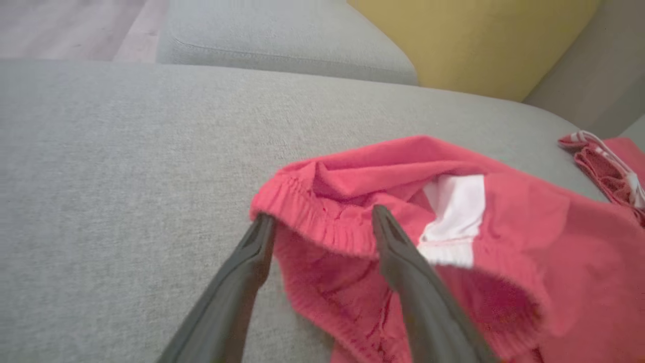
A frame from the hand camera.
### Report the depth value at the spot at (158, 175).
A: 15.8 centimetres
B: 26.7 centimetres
A

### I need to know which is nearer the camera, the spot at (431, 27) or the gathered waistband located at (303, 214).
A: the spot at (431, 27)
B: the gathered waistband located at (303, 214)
B

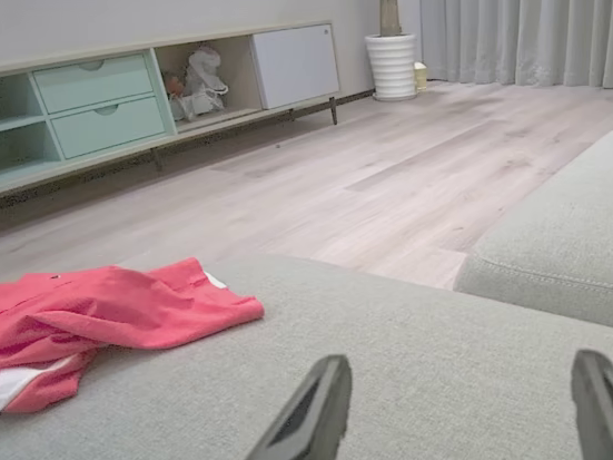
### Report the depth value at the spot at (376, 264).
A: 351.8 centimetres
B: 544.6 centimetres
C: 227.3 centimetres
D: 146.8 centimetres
D

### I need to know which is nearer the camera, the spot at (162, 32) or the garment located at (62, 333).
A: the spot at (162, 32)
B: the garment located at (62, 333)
B

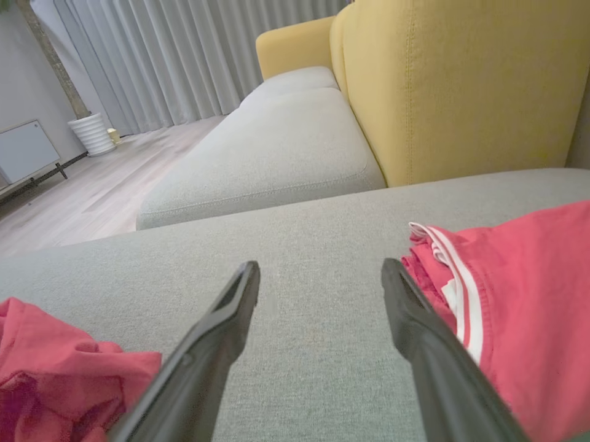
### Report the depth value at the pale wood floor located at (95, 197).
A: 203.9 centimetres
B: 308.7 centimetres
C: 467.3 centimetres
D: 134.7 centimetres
A

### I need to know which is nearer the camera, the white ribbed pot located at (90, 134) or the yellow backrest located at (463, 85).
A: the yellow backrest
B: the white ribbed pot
A

